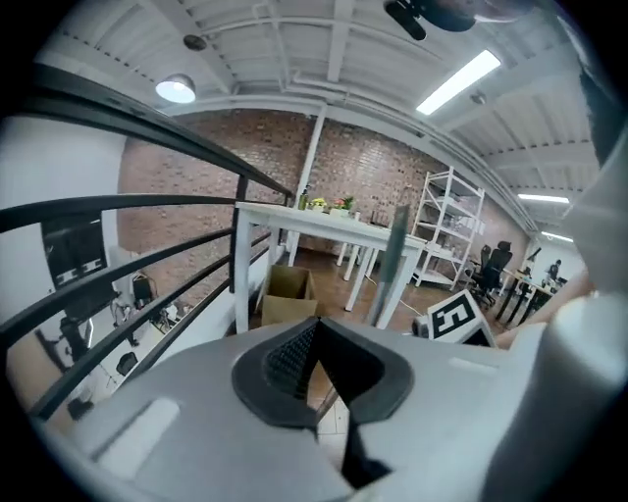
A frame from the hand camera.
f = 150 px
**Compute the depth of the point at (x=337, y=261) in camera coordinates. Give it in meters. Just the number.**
2.338

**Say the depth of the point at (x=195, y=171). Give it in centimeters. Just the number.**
205.3

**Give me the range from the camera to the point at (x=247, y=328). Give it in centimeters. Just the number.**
71.6

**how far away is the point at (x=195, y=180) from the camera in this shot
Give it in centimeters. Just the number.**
209.4

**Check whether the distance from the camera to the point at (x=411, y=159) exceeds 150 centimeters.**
Yes.

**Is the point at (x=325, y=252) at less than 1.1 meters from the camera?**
No.

